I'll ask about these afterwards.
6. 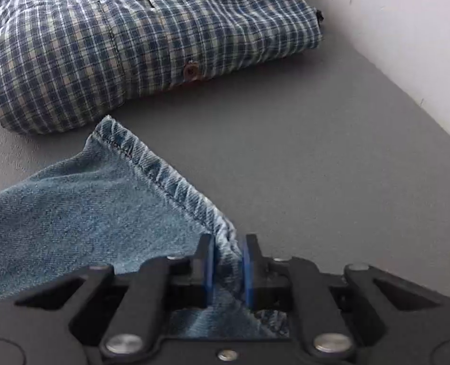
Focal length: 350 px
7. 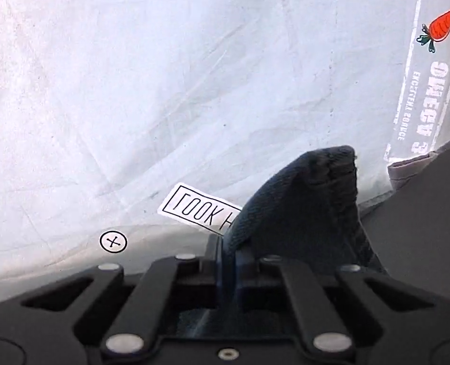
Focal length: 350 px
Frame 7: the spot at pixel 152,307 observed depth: 7.2 centimetres.
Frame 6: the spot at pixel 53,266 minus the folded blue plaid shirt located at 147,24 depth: -5.8 centimetres.
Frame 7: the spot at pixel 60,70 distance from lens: 25.5 centimetres.
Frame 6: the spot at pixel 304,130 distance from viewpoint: 25.4 centimetres.
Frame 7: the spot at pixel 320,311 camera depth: 7.0 centimetres.
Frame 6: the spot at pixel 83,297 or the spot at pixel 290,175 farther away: The spot at pixel 290,175.
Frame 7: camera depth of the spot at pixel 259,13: 27.7 centimetres.
